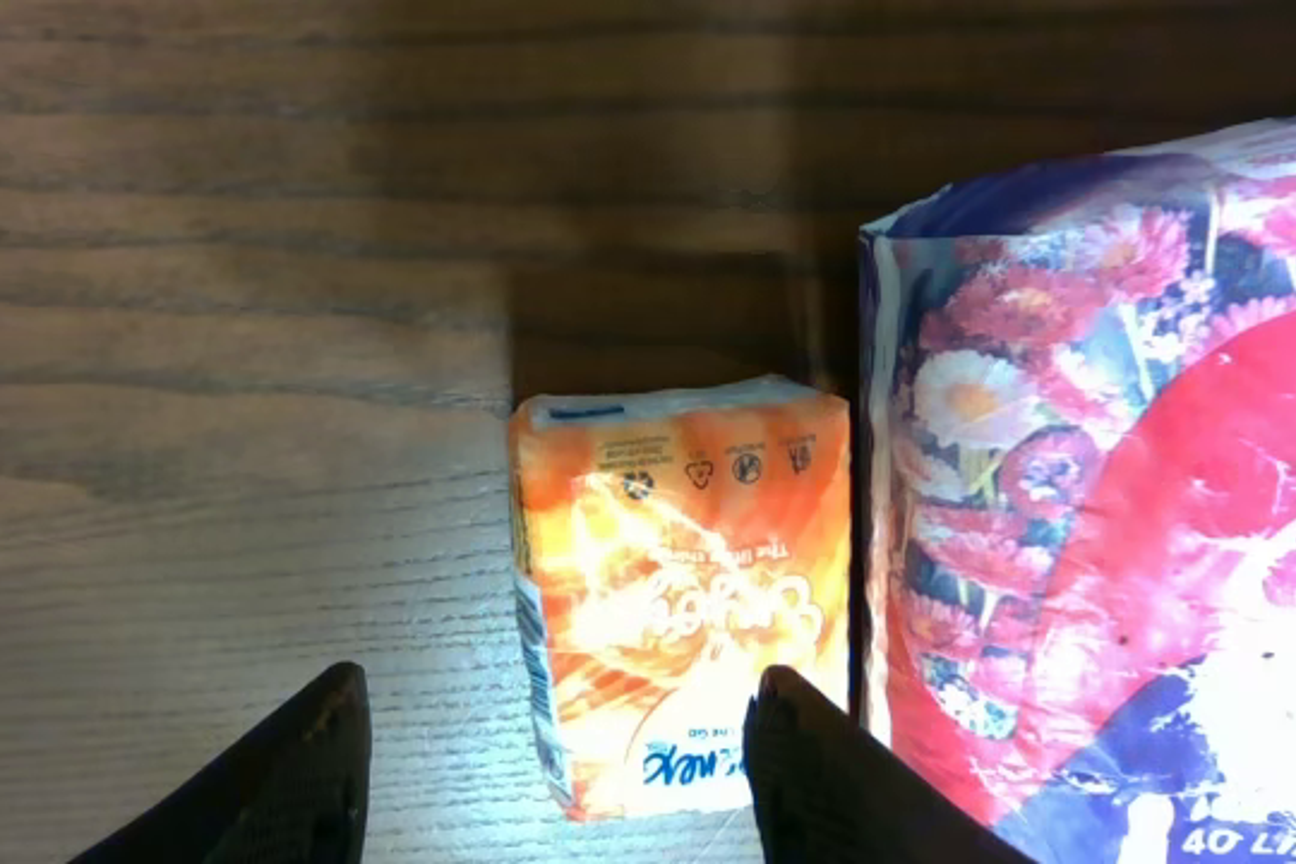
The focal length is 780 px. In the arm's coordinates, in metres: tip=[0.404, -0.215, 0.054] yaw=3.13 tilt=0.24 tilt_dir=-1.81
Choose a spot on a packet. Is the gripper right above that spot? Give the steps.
Packet: pixel (682, 483)
Spot straight below the gripper: (537, 603)
Gap right in the picture ≈ 0.022 m
Gap up in the picture ≈ 0.021 m
Picture right, in the arm's axes = (cos(yaw), sin(yaw)) = (cos(3.13), sin(3.13)) = (-1.000, 0.012)
Picture up, in the arm's axes = (-sin(yaw), cos(yaw)) = (-0.012, -1.000)
Move = gap right × picture right + gap up × picture up = 0.022 × (-1.000, 0.012) + 0.021 × (-0.012, -1.000) = (-0.022, -0.021) m
Goal = tip + move = (0.404, -0.215) + (-0.022, -0.021) = (0.382, -0.236) m
Length of the move = √((-0.022)² + (-0.021)²) = 0.030 m
Lined up (within 0.02 m)? 0.030 ≥ 0.02, so no
